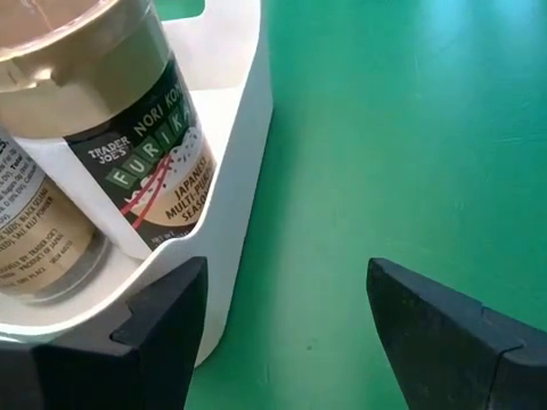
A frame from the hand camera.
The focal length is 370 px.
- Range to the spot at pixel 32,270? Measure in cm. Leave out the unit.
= 13.3
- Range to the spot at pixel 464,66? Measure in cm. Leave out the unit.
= 22.8
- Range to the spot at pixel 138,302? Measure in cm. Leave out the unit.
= 7.2
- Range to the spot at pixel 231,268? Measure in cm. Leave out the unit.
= 14.6
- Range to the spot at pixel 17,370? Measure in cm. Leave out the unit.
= 3.3
